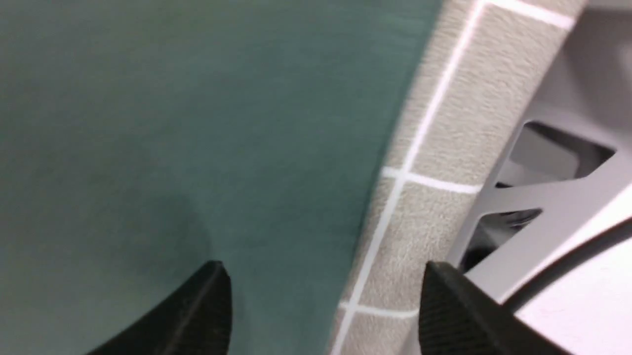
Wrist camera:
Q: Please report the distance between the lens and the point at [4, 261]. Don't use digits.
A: one hundred twenty millimetres
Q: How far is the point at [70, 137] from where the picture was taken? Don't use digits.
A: one hundred seven millimetres
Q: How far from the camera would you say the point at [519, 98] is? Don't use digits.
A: one hundred twenty-seven millimetres
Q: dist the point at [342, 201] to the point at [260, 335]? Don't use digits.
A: fifty-five millimetres
